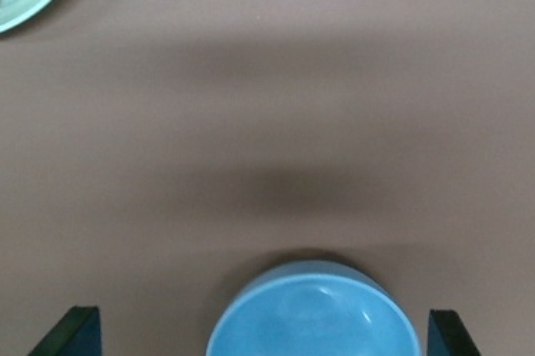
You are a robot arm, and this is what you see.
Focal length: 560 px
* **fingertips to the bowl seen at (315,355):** 25.3 cm
